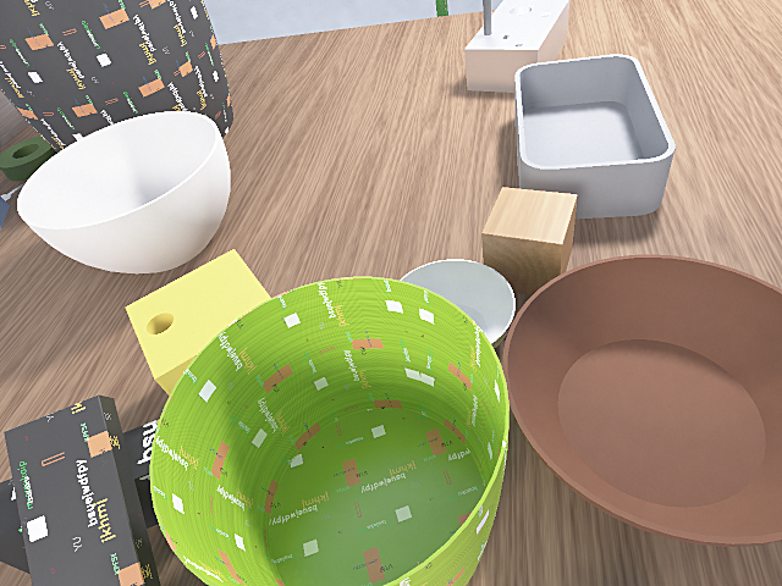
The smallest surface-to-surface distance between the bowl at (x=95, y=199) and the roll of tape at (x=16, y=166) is 20 cm.
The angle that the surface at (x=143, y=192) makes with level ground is 53°.
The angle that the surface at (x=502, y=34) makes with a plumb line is 89°.
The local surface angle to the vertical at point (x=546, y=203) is 90°.
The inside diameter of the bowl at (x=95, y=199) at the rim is 16 cm.
